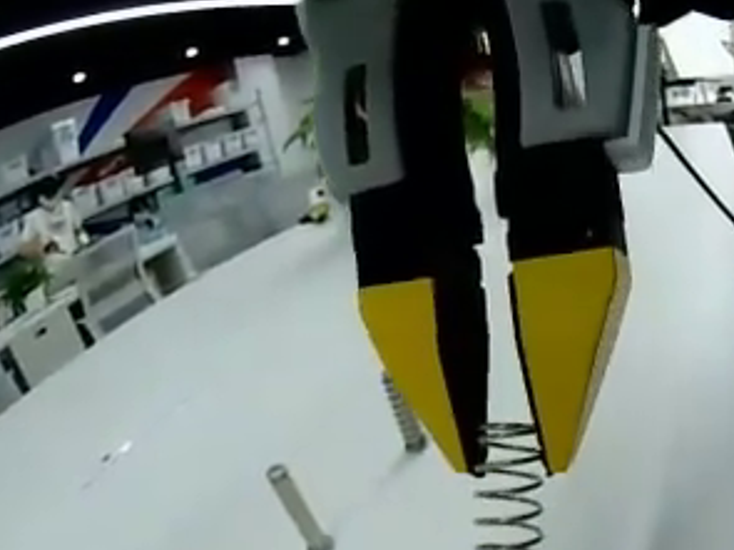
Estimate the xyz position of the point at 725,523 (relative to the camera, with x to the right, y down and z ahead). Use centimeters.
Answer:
(15.7, 11.1, 17.7)

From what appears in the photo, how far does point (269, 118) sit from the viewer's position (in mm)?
6573

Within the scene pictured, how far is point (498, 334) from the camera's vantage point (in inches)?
17.70

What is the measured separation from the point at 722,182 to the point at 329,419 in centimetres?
74.4

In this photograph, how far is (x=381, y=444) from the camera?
348 mm

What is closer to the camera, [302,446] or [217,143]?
[302,446]

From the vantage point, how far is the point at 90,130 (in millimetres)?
5330

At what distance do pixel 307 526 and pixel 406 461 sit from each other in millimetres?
86

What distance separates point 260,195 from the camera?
3.471 metres

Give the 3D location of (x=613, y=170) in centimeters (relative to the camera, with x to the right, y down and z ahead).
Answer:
(4.8, -2.3, 9.7)

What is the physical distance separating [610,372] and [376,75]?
290 millimetres

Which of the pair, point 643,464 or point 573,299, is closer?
point 573,299

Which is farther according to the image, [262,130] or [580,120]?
[262,130]

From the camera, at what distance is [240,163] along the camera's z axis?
6.094 m

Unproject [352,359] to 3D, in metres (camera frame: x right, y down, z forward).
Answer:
(-0.015, 0.079, 0.498)

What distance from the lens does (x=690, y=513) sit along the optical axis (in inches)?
7.59

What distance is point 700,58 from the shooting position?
137.40 inches

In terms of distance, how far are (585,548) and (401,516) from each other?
10.6cm

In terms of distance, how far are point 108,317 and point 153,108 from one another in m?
3.960

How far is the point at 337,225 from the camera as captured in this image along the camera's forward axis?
130.0 centimetres

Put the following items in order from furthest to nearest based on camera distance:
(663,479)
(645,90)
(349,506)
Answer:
(349,506) > (663,479) > (645,90)

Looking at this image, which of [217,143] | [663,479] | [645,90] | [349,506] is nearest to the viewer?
[645,90]

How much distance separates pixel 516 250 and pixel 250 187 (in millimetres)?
3496
